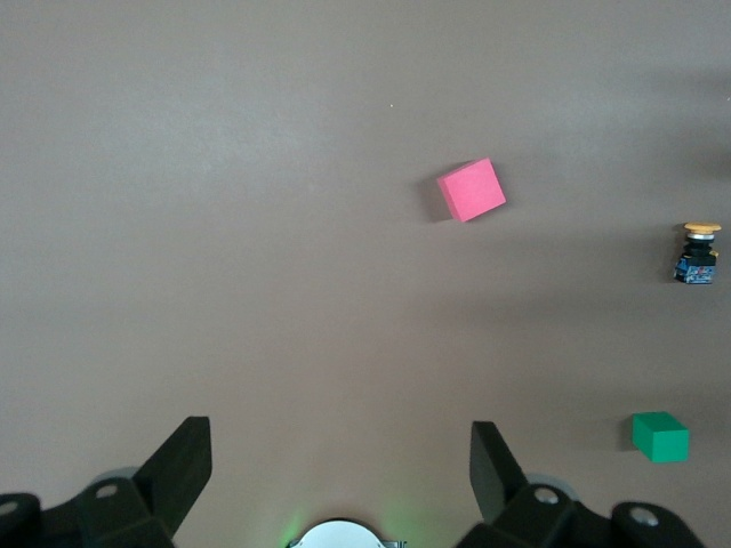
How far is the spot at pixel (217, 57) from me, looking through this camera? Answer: That's 56.5 cm.
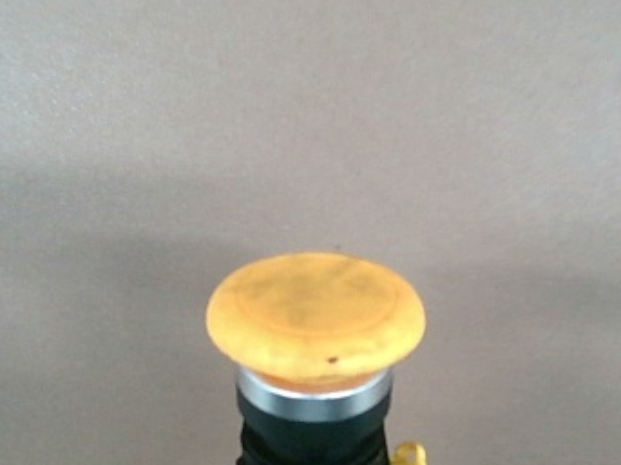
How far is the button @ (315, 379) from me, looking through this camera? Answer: That's 11.6 cm.
